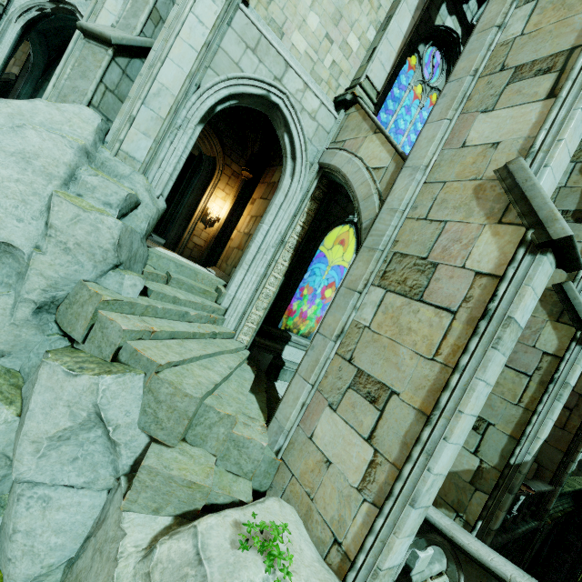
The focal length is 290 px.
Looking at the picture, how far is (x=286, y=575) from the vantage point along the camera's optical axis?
10.7 feet

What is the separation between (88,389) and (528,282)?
19.0 feet

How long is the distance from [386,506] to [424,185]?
4.81 m

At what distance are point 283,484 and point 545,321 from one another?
655 cm

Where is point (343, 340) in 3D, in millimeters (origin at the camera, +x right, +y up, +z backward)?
(905, -858, -5035)

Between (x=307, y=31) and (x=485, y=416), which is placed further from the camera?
(x=307, y=31)

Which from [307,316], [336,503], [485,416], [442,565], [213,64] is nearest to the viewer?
[336,503]

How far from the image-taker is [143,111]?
5.54 meters

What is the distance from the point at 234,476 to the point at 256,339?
388 centimetres

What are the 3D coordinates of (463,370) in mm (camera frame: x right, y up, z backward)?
(2099, -969, -3545)

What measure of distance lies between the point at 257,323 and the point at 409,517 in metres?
5.56

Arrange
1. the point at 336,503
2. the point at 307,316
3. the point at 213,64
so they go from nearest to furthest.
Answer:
the point at 336,503 < the point at 213,64 < the point at 307,316

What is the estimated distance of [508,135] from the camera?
4234mm

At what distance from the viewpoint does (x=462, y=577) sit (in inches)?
134

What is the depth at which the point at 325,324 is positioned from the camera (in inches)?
212

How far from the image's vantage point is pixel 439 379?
12.1 ft

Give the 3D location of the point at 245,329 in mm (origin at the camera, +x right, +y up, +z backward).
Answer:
(-1265, -1065, -8016)

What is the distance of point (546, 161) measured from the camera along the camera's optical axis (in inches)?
151

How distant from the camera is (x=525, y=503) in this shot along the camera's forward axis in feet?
27.0

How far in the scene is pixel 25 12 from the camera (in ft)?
30.2

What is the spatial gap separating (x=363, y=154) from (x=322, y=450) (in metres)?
6.15

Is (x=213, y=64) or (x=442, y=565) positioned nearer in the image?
(x=442, y=565)

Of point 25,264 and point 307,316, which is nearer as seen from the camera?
point 25,264
